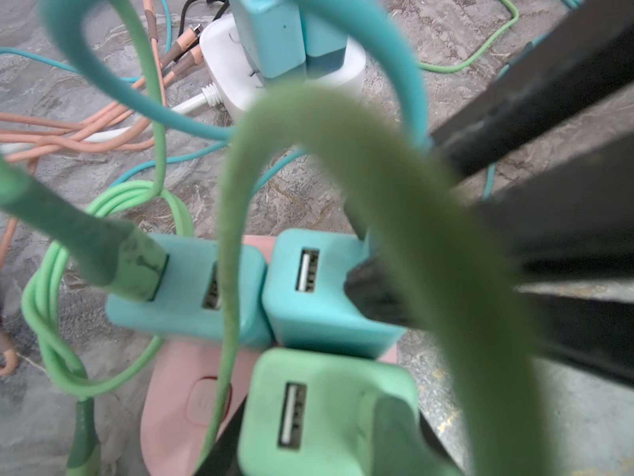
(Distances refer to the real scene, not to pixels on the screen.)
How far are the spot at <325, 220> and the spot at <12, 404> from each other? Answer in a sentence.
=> Taking depth into account, the spot at <325, 220> and the spot at <12, 404> are 180 mm apart.
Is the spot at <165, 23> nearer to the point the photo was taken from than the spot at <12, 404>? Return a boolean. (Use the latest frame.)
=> false
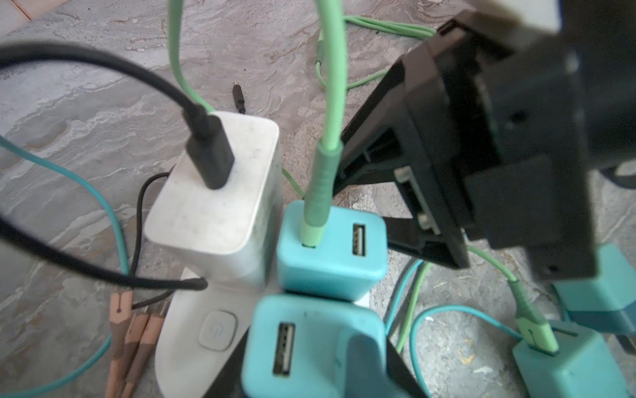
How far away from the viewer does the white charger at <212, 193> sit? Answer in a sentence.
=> From the lens, the white charger at <212, 193> is about 75 mm away.
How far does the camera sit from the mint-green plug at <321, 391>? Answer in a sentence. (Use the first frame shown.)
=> The mint-green plug at <321, 391> sits 62 mm from the camera.
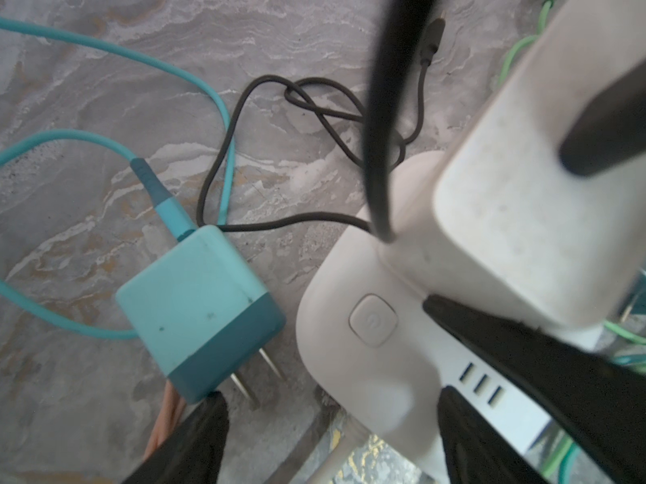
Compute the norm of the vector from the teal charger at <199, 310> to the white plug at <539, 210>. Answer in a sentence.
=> In the real scene, the teal charger at <199, 310> and the white plug at <539, 210> are separated by 97 mm, point to point.
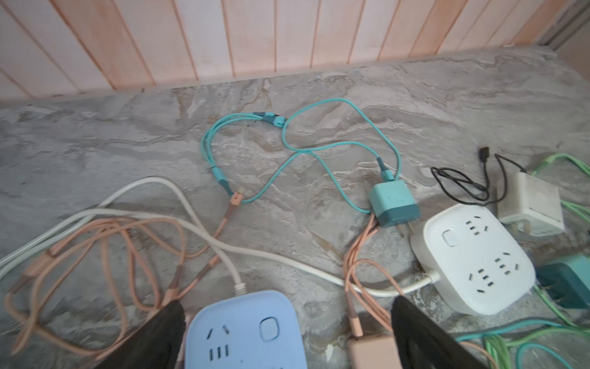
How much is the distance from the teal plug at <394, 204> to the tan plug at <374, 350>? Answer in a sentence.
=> distance from the teal plug at <394, 204> to the tan plug at <374, 350> is roughly 135 mm
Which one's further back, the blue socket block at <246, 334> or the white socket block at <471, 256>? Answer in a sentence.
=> Of the blue socket block at <246, 334> and the white socket block at <471, 256>, the one farther from the camera is the white socket block.
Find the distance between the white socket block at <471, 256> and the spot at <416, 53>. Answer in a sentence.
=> The Euclidean distance from the white socket block at <471, 256> to the spot at <416, 53> measures 405 mm.
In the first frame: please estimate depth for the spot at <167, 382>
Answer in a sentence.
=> The estimated depth of the spot at <167, 382> from the camera is 105 mm.
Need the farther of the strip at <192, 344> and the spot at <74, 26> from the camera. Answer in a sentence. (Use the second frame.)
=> From the camera's viewpoint, the farther of the strip at <192, 344> and the spot at <74, 26> is the spot at <74, 26>.
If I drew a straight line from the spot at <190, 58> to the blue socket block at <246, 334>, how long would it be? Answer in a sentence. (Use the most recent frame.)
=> The estimated distance from the blue socket block at <246, 334> to the spot at <190, 58> is 381 mm.
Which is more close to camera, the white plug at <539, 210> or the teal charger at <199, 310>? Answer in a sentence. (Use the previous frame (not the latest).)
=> Out of the white plug at <539, 210> and the teal charger at <199, 310>, closest to the camera is the white plug.
